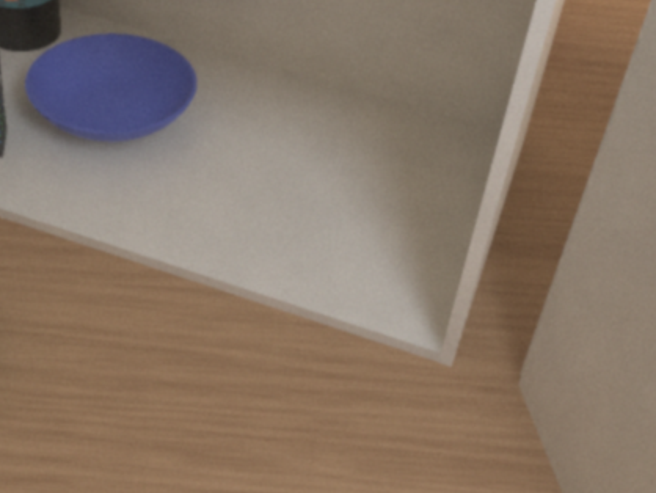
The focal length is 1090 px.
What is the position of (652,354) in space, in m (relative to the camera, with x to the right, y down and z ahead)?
(0.144, 0.047, 0.496)

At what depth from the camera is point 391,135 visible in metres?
0.797

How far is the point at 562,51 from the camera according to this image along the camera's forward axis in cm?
91.8

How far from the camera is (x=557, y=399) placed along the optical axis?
0.599 m

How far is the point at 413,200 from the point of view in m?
0.748

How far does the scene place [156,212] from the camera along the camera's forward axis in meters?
0.710

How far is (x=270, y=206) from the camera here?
72.7 cm

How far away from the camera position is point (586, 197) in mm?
548

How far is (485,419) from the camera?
63.1 centimetres

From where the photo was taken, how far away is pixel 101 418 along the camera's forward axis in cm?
60.0
